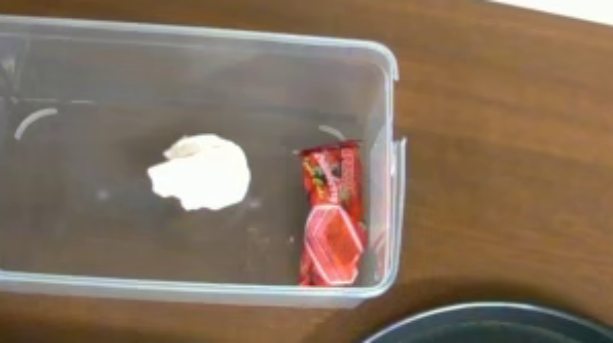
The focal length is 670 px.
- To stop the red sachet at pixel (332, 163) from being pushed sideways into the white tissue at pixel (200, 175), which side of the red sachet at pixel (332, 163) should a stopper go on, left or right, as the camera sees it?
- left
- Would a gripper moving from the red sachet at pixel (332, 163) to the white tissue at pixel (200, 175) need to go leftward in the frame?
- yes
